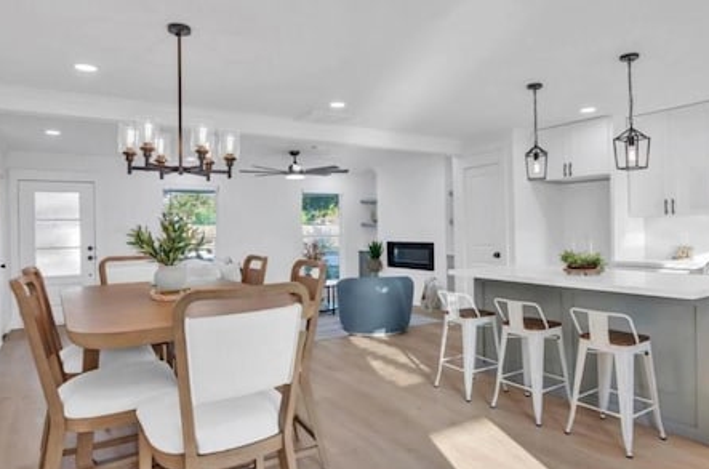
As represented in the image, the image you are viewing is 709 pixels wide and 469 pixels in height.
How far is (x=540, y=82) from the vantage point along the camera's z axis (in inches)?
156

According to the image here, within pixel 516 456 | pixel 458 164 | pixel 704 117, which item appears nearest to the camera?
pixel 516 456

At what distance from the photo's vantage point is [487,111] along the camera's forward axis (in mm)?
4891

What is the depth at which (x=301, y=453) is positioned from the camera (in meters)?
2.58

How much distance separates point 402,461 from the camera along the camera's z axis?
8.92 feet

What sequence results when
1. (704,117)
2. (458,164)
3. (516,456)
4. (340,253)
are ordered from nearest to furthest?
(516,456)
(704,117)
(458,164)
(340,253)

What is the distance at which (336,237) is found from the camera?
960 centimetres

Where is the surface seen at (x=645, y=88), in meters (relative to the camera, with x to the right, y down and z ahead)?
(2.43, -1.22, 4.12)

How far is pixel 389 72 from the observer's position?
12.1 ft

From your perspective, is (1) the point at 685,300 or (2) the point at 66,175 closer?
(1) the point at 685,300

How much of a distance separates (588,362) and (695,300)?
89 cm

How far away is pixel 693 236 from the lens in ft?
16.1

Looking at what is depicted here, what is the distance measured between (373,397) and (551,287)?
1.55 m

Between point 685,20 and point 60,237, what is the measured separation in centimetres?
753

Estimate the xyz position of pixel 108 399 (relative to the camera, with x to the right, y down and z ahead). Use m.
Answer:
(-1.00, 0.67, 2.06)

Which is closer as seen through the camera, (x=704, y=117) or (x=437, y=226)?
(x=704, y=117)

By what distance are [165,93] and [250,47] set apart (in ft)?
4.37

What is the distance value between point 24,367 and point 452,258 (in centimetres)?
531

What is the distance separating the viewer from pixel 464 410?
11.3 ft

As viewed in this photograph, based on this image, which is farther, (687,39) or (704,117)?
(704,117)

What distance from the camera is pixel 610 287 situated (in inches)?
117

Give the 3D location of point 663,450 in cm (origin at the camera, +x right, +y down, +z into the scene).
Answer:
(172, 120, 274)

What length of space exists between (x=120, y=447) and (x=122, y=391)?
1.23 metres
